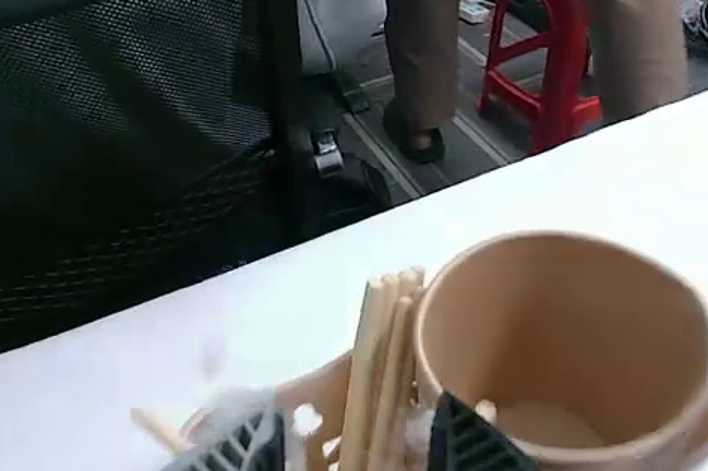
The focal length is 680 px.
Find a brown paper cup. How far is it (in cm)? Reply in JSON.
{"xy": [594, 348], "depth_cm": 21.5}
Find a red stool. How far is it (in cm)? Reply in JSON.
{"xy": [557, 114], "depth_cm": 171.5}
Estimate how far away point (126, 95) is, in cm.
57.9
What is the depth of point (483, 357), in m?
0.230
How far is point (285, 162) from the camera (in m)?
0.729
